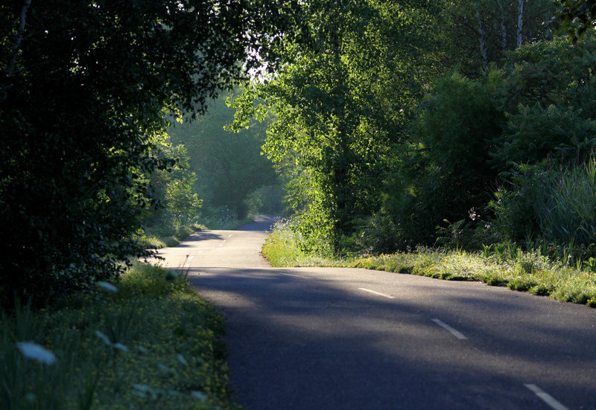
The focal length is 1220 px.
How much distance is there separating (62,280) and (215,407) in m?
9.76

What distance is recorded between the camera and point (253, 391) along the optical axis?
38.9ft

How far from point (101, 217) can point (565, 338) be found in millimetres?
7923

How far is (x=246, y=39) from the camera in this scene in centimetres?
2198

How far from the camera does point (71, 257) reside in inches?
730

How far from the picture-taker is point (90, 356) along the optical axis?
12.1 metres

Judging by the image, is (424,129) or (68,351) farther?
(424,129)

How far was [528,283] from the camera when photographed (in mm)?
24687

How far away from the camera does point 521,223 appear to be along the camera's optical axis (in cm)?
3325

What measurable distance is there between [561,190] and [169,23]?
14.3 metres

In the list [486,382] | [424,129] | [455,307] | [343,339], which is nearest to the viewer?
[486,382]

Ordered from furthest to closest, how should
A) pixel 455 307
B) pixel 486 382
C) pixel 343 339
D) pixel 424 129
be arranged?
pixel 424 129
pixel 455 307
pixel 343 339
pixel 486 382

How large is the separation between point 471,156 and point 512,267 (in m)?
13.6

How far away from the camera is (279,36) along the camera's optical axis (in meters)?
22.3

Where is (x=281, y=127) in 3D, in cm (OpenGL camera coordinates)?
(-72, 335, -5291)

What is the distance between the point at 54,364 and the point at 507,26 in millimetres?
56862

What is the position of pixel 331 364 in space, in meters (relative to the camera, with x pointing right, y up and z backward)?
(0.37, -1.76, -13.45)

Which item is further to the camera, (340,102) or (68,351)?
(340,102)

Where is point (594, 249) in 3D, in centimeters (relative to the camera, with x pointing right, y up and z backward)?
(680, -103, -2811)

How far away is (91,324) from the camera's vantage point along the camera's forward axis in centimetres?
1439

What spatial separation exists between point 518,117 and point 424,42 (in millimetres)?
16441

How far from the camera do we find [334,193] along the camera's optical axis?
5281cm

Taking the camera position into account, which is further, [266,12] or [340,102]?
[340,102]
